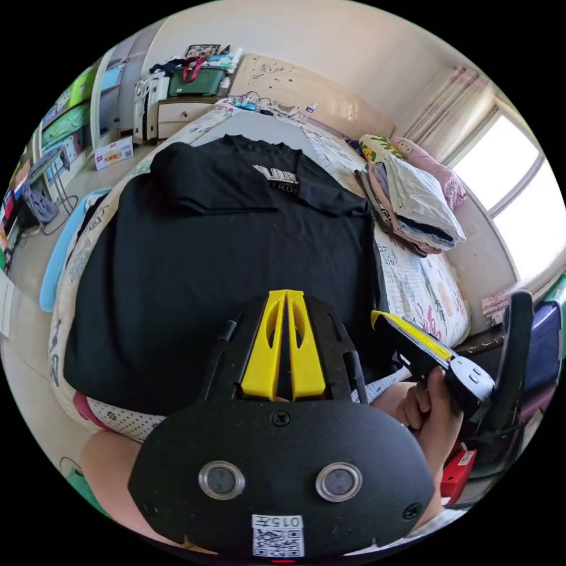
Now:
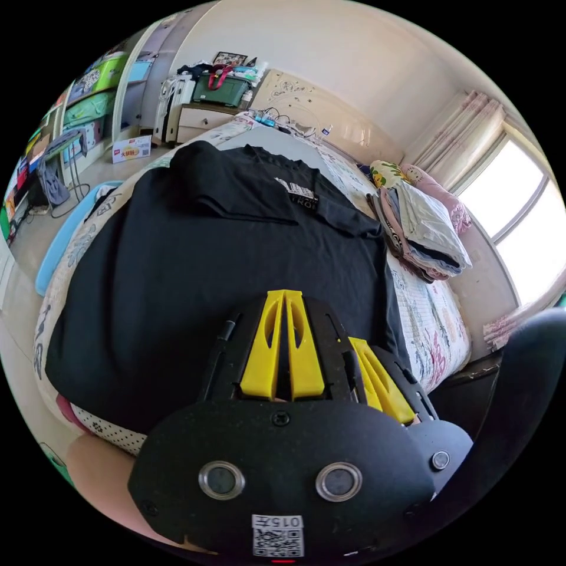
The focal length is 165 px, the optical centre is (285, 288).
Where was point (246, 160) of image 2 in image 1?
[225, 151]
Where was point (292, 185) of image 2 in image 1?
[272, 170]
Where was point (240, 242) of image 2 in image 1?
[222, 236]
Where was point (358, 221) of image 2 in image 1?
[342, 200]
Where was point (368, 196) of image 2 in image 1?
[356, 172]
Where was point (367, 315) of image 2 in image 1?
[350, 293]
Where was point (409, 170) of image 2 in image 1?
[400, 143]
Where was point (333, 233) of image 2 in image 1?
[316, 214]
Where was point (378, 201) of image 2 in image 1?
[367, 177]
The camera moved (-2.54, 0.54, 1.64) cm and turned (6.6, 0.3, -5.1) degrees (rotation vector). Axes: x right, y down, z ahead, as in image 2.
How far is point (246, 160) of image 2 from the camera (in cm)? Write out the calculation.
Match in image 1: (225, 151)
Lens distortion: too large to triangulate
Depth ≈ 35.0 cm
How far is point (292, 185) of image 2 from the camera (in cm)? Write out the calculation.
Match in image 1: (272, 170)
Lens distortion: too large to triangulate
Depth ≈ 37.0 cm
